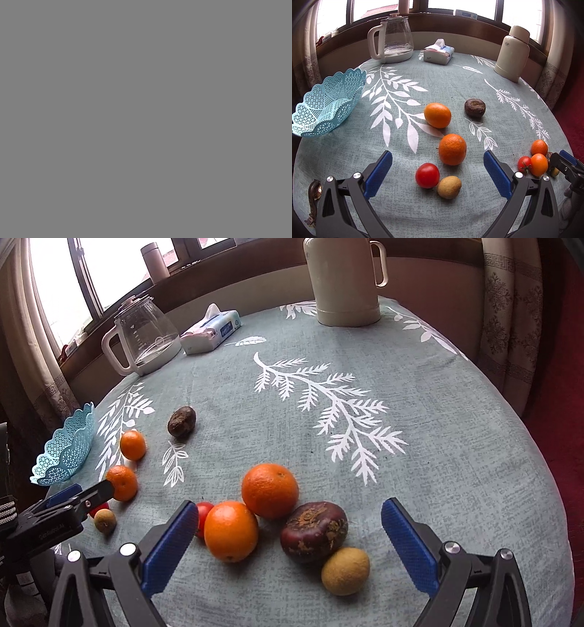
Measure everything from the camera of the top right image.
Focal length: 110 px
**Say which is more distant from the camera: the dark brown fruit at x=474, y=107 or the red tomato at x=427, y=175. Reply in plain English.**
The dark brown fruit is further away.

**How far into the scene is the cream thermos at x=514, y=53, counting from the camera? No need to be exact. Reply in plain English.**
I'd say 296 mm.

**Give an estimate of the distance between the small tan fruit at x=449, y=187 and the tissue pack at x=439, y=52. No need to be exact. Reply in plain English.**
approx 388 mm

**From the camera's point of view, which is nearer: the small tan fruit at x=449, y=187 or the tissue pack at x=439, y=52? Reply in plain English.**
Closer: the small tan fruit

